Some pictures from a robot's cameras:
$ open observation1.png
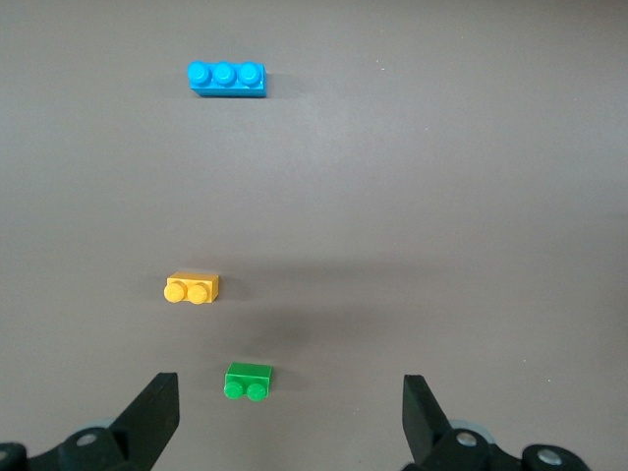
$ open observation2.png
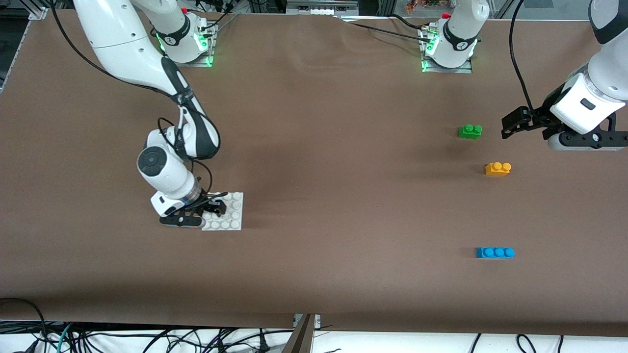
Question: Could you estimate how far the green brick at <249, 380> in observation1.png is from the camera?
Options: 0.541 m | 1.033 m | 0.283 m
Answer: 0.541 m

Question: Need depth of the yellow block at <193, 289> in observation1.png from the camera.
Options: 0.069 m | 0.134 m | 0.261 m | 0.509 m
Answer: 0.509 m

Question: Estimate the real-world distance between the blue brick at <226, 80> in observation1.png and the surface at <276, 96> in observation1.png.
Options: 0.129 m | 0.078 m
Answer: 0.078 m

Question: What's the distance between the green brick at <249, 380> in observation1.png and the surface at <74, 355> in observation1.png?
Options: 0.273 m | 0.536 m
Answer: 0.273 m

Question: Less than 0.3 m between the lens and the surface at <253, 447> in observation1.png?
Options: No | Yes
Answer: No

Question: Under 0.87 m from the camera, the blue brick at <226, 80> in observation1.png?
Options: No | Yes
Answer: Yes

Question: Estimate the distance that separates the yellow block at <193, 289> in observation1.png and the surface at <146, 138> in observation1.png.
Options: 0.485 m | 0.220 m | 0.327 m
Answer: 0.220 m

